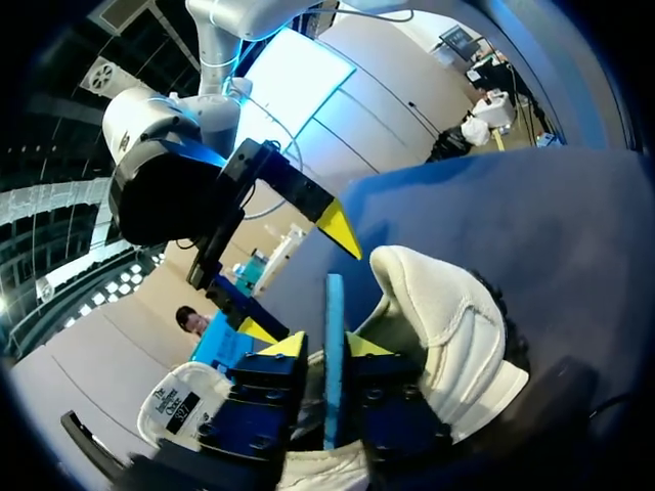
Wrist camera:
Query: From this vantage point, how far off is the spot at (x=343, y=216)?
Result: 12.7 cm
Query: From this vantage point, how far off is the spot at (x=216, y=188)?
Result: 13.5 cm
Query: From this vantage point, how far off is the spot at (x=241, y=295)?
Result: 16.2 cm
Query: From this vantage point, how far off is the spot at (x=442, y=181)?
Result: 30.6 cm
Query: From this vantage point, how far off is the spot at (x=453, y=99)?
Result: 172.5 cm
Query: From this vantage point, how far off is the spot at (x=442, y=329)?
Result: 6.5 cm
